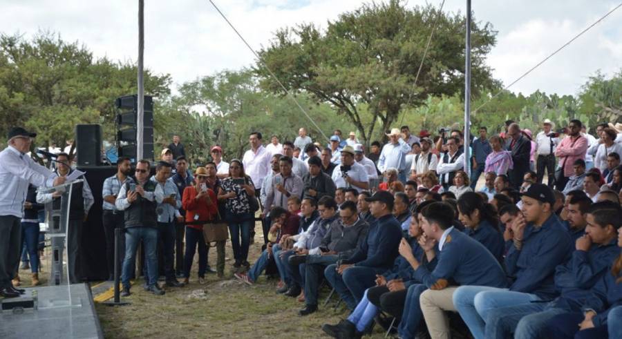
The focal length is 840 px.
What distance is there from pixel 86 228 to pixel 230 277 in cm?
211

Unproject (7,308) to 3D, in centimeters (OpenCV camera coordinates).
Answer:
(-302, 139, 834)

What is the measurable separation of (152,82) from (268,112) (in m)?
7.69

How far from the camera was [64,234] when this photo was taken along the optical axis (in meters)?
7.77

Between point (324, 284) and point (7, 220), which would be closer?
point (7, 220)

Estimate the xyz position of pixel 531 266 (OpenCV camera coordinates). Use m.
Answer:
(1.58, 0.70, 6.00)

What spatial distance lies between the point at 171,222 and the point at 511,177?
5888 millimetres

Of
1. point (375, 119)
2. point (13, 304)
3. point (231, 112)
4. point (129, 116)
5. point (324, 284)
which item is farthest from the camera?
point (231, 112)

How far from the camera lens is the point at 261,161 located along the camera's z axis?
47.6 ft

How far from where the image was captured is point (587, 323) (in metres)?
5.28

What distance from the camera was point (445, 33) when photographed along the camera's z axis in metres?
30.2

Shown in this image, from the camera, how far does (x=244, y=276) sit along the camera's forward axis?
11383 millimetres

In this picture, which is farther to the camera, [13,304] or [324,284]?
[324,284]

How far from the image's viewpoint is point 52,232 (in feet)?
25.7

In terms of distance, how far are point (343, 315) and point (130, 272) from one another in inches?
125

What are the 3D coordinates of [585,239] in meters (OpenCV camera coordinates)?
(1.83, 0.47, 5.59)

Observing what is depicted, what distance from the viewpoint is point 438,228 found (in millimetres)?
6676

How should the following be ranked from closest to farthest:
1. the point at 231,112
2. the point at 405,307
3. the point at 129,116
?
the point at 405,307 < the point at 129,116 < the point at 231,112

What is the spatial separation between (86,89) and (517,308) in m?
30.4

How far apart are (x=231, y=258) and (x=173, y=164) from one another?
204cm

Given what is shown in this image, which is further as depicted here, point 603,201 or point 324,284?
point 324,284

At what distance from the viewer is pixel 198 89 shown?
144 ft

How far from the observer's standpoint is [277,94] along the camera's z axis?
35219 millimetres
